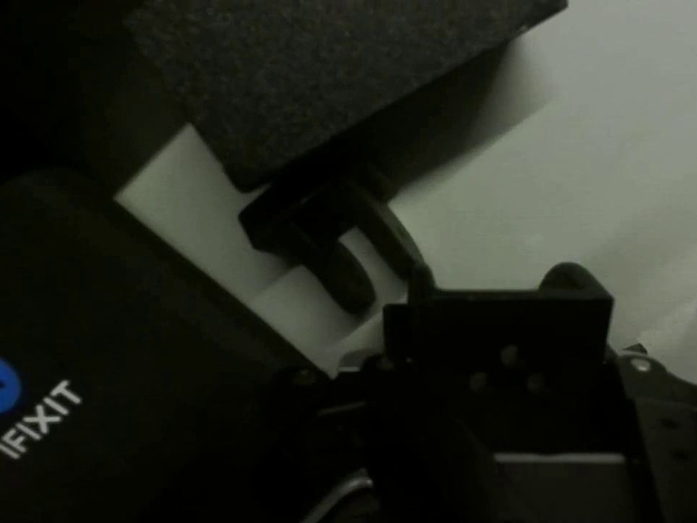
what depth is the IFIXIT case near (99,327) at
Give it in centimetres. Number only. 15.7
Let me know the depth of the spot at pixel (685,264). Give it in centimetres. Number only. 17.3
Work out how far the spot at pixel (538,58) is from the camera's viewpoint. Give it in centimetres. Number only. 15.1
Depth of the spot at pixel (375,336) from the viewer in centimetres? Number only. 18.8
the depth at the spot at pixel (642,218) in centimetres? Number only. 16.8
Find the distance between the spot at pixel (491,250) and the IFIXIT case near (99,327). Give it in centimetres. Number only. 12.2
Determine the distance from the spot at pixel (190,393) to the spot at pixel (685,264). Give it in centimetres. Number only. 16.7
Using depth, how far is the spot at pixel (589,51) from the spot at pixel (642,218) in centimetres? Number only. 5.6
